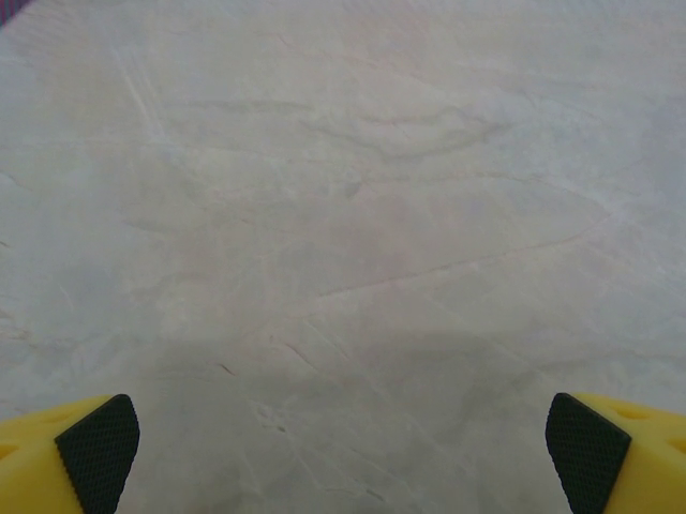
Depth reading at the spot at pixel 445,182 in m? No need to be exact. Answer in a sentence.
=> The camera is 0.18 metres from the spot at pixel 445,182.
Quick one: depth of the spot at pixel 81,148 in m? No need to be exact. Tell me briefly.
=> Roughly 0.21 metres from the viewpoint.
Is it the spot at pixel 261,369 or the spot at pixel 466,166 that's closer to the camera? Answer in a sentence.
=> The spot at pixel 261,369 is in front.
Which is at less depth: the spot at pixel 173,167 or the spot at pixel 576,290? Tell me briefly.
=> Looks like the spot at pixel 576,290.
